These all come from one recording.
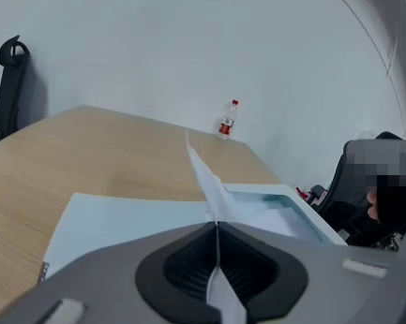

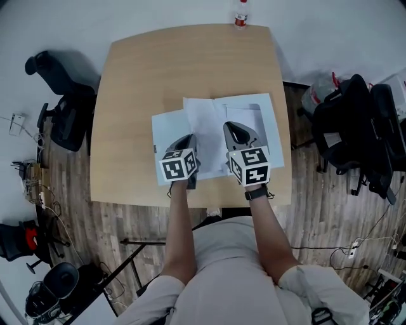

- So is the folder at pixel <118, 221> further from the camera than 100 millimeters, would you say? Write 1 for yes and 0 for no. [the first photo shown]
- 1
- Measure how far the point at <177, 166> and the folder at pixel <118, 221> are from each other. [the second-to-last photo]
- Roughly 241 millimeters.
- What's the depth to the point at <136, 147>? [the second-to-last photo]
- Roughly 447 millimeters.
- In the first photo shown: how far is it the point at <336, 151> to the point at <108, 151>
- Roughly 1732 millimeters.
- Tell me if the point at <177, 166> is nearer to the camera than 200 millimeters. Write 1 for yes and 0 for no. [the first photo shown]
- 0
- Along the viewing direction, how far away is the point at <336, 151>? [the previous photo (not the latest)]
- Roughly 1053 millimeters.
